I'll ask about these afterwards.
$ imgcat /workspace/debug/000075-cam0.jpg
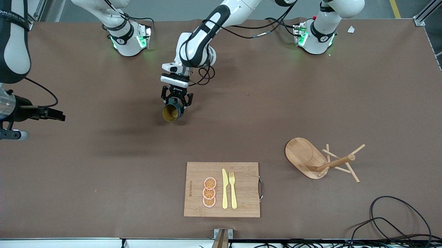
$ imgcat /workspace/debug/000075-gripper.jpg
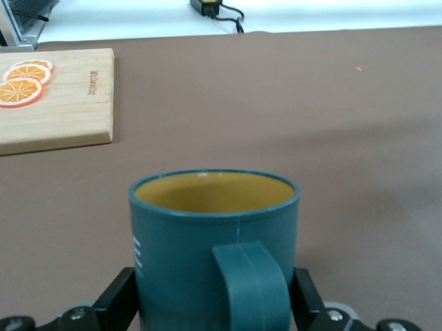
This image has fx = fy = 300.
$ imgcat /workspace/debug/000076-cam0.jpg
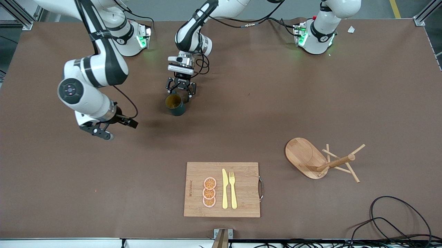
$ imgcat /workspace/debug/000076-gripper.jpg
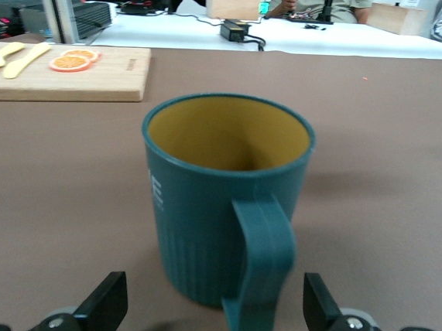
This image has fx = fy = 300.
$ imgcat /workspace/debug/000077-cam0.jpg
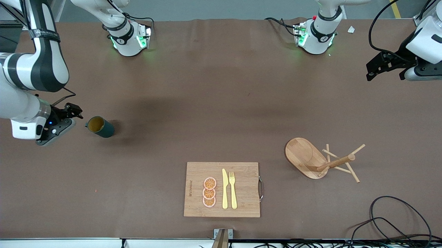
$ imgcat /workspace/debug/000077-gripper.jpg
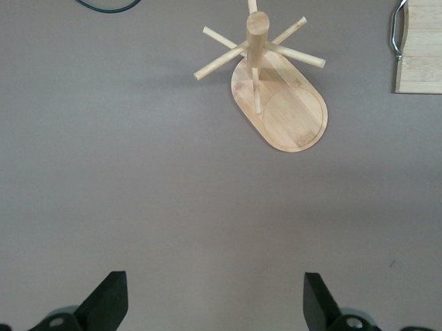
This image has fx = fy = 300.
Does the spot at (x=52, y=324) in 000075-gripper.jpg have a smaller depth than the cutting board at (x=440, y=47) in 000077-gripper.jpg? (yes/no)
Yes
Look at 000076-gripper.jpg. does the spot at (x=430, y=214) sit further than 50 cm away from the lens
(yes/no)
No
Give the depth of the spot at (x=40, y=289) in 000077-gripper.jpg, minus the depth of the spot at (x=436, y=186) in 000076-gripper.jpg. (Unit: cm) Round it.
42 cm
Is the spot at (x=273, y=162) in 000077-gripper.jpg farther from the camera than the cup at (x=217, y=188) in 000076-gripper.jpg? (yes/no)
Yes
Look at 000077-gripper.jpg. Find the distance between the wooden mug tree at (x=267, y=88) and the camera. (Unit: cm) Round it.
Roughly 59 cm
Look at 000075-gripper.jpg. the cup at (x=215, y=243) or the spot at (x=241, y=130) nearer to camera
The cup at (x=215, y=243)
